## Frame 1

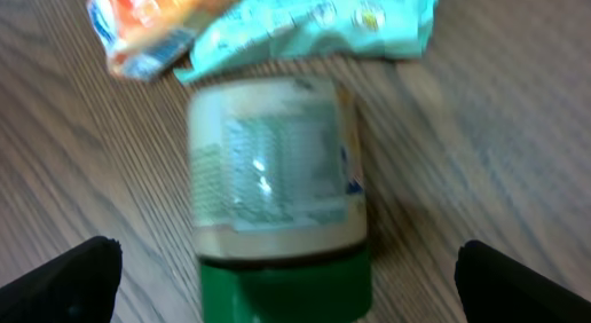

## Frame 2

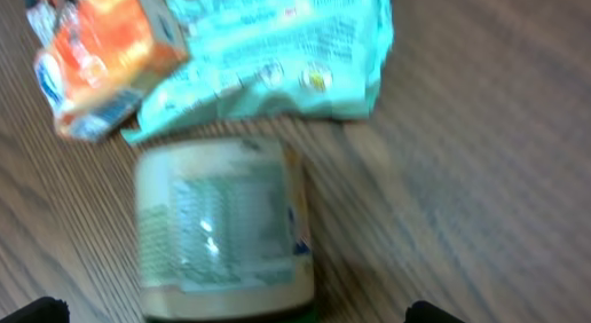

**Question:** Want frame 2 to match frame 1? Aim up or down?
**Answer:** Down

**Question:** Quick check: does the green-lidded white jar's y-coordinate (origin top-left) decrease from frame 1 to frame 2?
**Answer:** No

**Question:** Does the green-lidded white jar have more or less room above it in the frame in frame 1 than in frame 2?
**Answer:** Less

